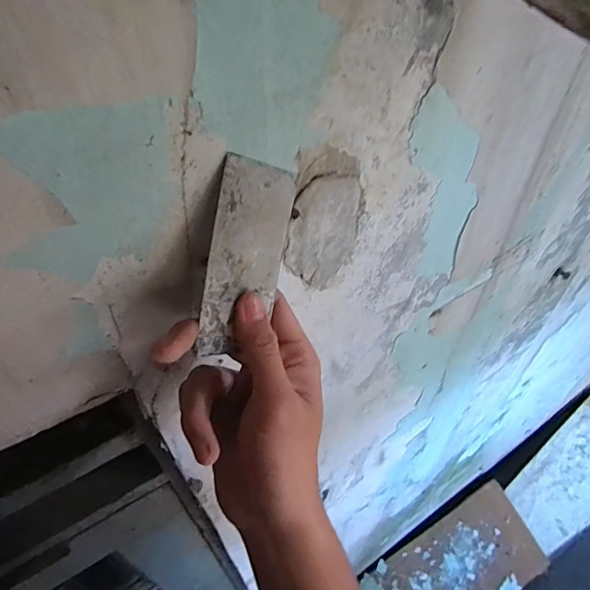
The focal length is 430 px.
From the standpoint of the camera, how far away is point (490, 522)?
186.7 cm

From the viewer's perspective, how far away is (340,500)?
0.780 meters

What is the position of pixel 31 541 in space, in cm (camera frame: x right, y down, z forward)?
(-21.7, 20.3, 35.7)

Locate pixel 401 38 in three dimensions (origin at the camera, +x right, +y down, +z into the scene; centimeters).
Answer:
(5.5, -13.2, 22.4)

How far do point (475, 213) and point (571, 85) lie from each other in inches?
4.69

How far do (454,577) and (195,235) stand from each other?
209.0 centimetres

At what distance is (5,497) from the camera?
0.305 metres

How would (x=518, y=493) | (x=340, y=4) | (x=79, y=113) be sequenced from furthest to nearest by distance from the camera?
(x=518, y=493)
(x=340, y=4)
(x=79, y=113)

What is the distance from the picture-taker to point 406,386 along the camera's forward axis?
1.923ft

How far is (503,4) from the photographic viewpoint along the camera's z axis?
0.823 ft

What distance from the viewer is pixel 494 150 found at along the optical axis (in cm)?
34.2

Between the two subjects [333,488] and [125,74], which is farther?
[333,488]

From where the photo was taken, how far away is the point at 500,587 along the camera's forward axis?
1.804 meters

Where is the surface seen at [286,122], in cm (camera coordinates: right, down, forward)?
(-0.4, -8.7, 21.8)

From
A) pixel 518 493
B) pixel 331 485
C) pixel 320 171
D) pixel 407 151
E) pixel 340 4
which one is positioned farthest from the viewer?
pixel 518 493

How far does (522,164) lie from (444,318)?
0.609 ft

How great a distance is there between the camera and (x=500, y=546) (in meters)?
1.845

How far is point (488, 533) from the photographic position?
185.6 cm

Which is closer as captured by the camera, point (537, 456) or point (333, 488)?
point (333, 488)

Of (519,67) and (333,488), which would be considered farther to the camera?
(333,488)

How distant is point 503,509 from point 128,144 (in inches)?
86.47

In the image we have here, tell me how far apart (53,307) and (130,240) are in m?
0.049

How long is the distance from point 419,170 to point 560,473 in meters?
2.262
